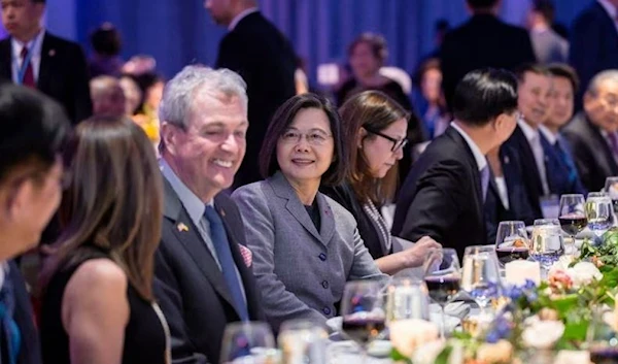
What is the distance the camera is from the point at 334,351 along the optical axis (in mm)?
4384

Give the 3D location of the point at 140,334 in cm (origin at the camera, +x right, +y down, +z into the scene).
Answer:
(-32, 29, 392)

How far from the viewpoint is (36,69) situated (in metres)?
9.64

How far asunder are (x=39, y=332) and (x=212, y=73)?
1.03 m

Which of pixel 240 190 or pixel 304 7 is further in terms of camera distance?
pixel 304 7

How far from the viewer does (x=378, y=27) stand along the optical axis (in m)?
19.3

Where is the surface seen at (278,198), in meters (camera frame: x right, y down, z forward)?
(-0.08, 0.05, 5.65)

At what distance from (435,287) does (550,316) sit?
1.92ft

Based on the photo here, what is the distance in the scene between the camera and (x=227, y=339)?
3.13 metres

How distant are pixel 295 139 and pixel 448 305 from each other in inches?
29.3

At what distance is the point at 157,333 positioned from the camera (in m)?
3.93

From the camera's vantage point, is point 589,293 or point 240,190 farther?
point 240,190

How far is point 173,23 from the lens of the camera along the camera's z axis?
18272 mm

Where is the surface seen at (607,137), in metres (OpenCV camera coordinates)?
(1.57, -0.23, 10.71)

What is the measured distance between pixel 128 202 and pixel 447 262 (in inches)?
42.3

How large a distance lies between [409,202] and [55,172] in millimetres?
4254

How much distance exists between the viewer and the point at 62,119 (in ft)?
10.8

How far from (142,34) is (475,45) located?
741cm

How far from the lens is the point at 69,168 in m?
3.86

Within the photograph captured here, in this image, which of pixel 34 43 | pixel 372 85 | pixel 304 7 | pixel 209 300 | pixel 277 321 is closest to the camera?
pixel 209 300

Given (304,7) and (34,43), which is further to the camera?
(304,7)

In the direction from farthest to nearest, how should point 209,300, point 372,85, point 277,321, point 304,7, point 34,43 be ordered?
point 304,7 > point 372,85 > point 34,43 > point 277,321 > point 209,300

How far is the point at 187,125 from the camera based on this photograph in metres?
4.74
